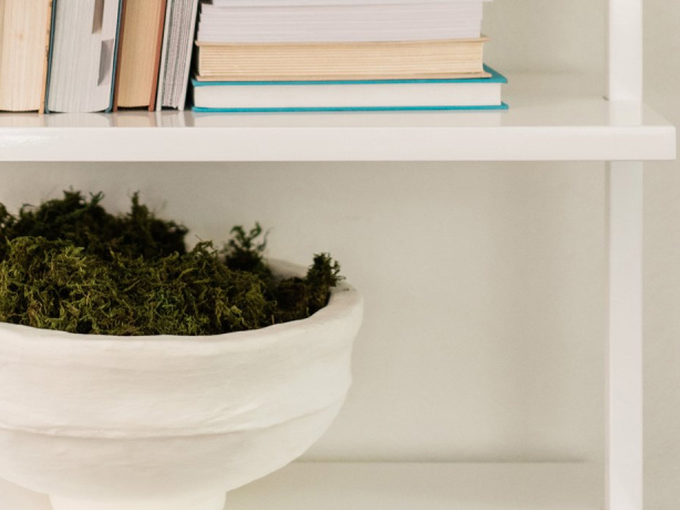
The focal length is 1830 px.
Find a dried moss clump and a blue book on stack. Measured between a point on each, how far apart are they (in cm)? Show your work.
Dried moss clump: at (121, 274), depth ≈ 126.1 cm
Blue book on stack: at (349, 95), depth ≈ 125.2 cm
Gap in the image plane ≈ 19.9 cm
Depth gap = 126.1 - 125.2 = 0.9 cm
Total distance = √(gap in the image plane² + depth gap²) = √(19.9² + 0.9²) = 19.9 cm
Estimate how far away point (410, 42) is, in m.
1.25
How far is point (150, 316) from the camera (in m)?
1.23
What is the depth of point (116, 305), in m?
1.23
